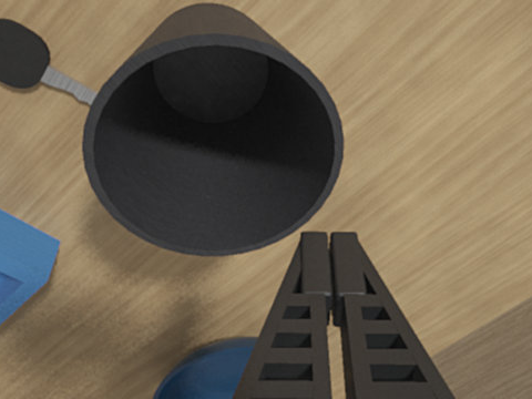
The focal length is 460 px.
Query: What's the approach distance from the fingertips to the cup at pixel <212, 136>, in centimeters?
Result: 9 centimeters
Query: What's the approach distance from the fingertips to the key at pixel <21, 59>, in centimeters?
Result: 9 centimeters
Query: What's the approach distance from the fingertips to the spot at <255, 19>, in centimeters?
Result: 11 centimeters
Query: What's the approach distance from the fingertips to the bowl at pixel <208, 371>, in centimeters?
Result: 9 centimeters
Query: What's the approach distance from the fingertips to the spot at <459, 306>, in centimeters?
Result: 13 centimeters
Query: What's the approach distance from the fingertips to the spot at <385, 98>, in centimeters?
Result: 12 centimeters
